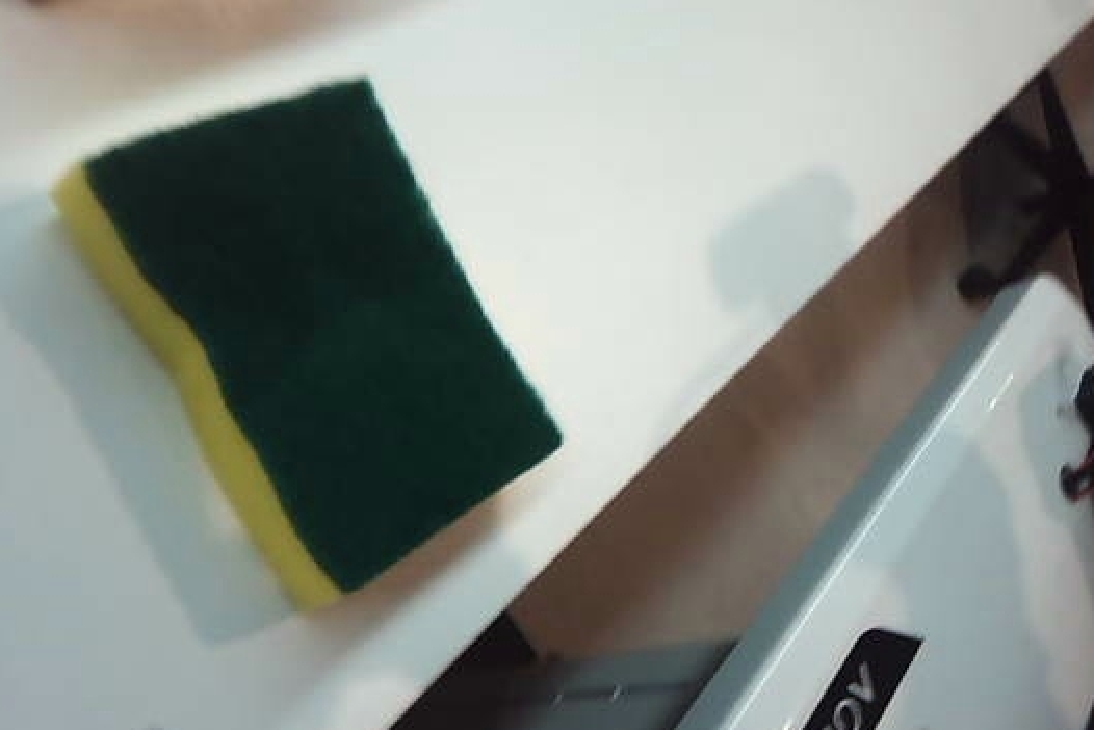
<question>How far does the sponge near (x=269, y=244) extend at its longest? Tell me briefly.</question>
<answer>A ruler laid along the sponge near (x=269, y=244) would read about 98 millimetres.</answer>
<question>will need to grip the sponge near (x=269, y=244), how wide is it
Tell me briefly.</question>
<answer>The width across the sponge near (x=269, y=244) works out to 68 millimetres.</answer>
